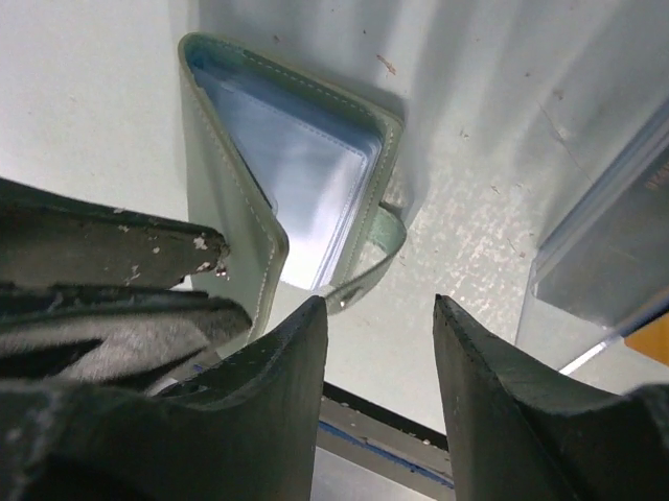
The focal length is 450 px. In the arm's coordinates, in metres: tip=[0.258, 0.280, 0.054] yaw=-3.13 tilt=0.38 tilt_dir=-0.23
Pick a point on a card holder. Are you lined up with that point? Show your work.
Card holder: pixel (293, 143)
Spot straight below the gripper: (417, 225)
Error right in the image: about -0.043 m
Error up in the image: about 0.035 m
Image right, in the arm's axes = (cos(yaw), sin(yaw)) = (cos(-3.13), sin(-3.13)) = (-1.000, -0.012)
Image up, in the arm's axes = (-sin(yaw), cos(yaw)) = (0.012, -1.000)
Move = error right * image right + error up * image up = -0.043 * (-1.000, -0.012) + 0.035 * (0.012, -1.000) = (0.043, -0.034) m
Goal = tip + move = (0.258, 0.280) + (0.043, -0.034) = (0.301, 0.246) m
Length of the move = sqrt(0.043^2 + (-0.034)^2) = 0.055 m
Lined up (within 0.02 m)? 0.055 >= 0.02, so no
